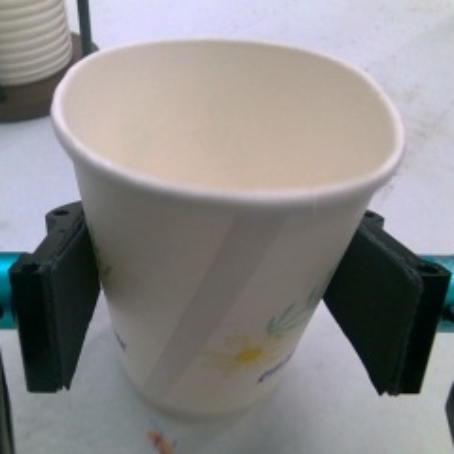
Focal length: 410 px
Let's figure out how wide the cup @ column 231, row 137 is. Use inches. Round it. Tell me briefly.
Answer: The cup @ column 231, row 137: about 2 in.
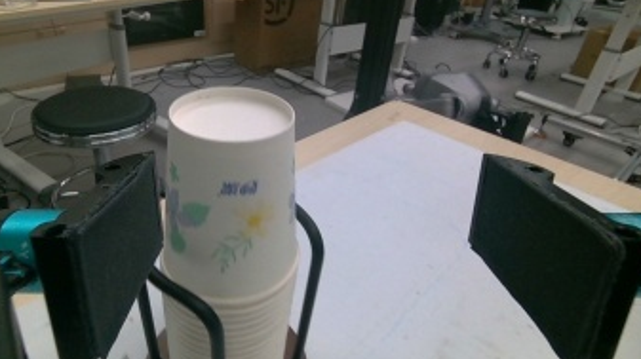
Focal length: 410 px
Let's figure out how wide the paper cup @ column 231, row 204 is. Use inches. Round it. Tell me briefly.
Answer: The paper cup @ column 231, row 204: about 2 in.
